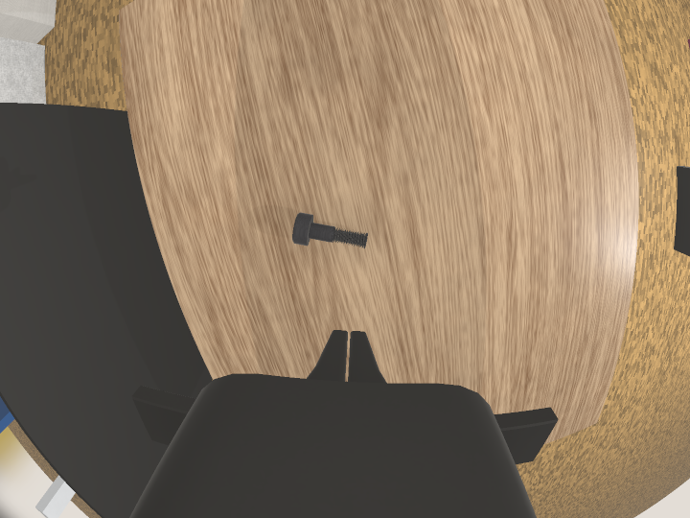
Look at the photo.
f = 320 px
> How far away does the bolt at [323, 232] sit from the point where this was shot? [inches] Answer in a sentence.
The distance between the lens and the bolt at [323, 232] is 11.5in.
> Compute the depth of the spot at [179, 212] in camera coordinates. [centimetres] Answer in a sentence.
The estimated depth of the spot at [179, 212] from the camera is 31.6cm.
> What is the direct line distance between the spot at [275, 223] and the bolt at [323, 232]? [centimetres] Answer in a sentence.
The segment joining the spot at [275, 223] and the bolt at [323, 232] has a length of 5.7cm.
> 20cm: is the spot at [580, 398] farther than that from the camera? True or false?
True.
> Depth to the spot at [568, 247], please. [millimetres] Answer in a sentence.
The spot at [568, 247] sits 304mm from the camera.
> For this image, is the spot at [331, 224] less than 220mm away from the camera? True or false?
False.
